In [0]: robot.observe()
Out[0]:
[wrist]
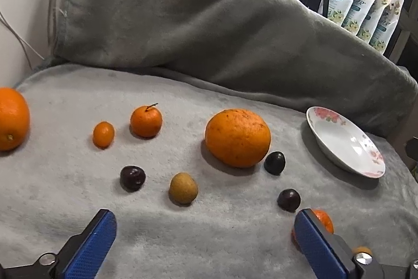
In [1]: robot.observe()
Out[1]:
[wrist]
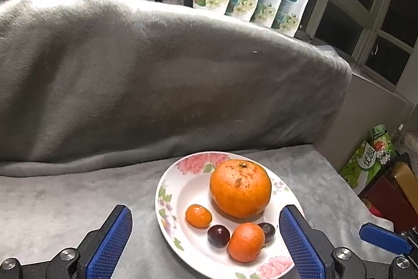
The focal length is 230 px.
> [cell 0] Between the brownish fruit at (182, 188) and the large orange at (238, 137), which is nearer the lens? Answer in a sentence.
The brownish fruit is the nearer one.
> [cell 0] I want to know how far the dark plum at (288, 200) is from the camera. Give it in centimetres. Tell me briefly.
Roughly 22.0 centimetres from the viewpoint.
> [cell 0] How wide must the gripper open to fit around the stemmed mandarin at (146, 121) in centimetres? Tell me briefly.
Probably around 3.8 centimetres.
